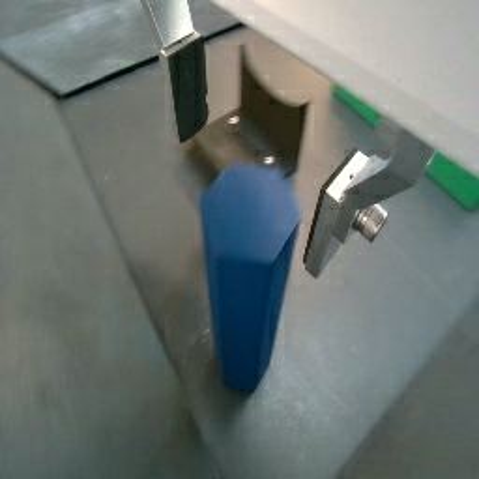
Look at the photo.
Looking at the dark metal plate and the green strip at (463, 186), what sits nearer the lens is the green strip.
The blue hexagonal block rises 15.1 centimeters from the table.
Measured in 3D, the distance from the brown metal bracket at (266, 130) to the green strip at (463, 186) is 23.9 centimeters.
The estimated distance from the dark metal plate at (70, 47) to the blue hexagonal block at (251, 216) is 45.5 centimeters.
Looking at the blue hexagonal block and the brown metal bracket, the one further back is the brown metal bracket.
